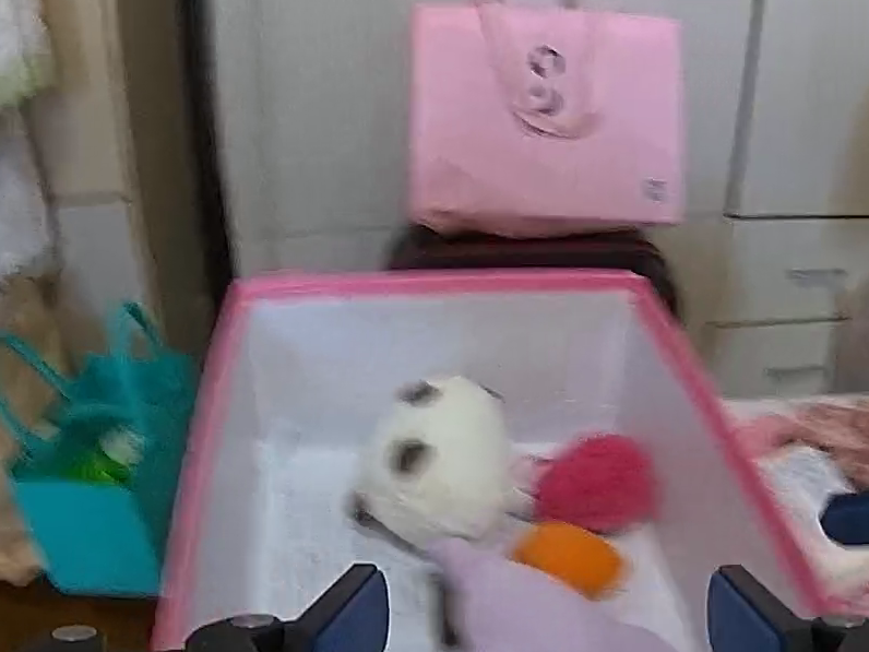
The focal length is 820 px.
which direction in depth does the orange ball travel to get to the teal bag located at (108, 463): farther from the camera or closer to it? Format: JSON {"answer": "farther"}
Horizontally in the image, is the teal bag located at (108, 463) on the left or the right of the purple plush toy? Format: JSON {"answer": "left"}
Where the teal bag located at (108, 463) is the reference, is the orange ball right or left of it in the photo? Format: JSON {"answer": "right"}
